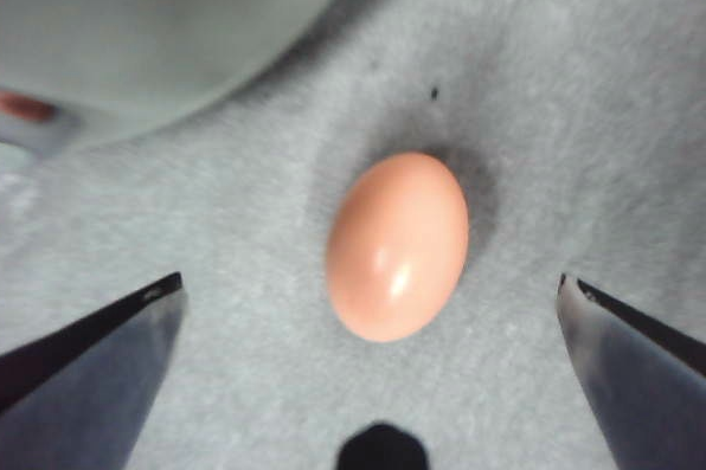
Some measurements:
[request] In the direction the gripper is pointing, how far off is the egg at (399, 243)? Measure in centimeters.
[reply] 2.6 cm
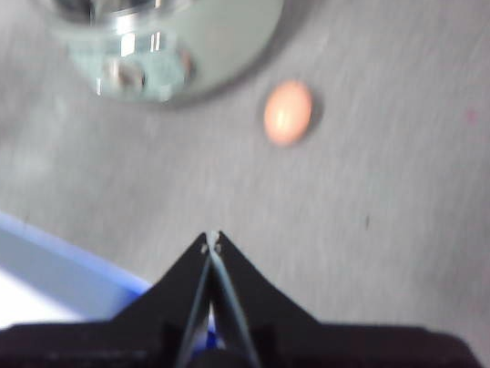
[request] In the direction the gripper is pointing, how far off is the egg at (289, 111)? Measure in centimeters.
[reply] 25.1 cm
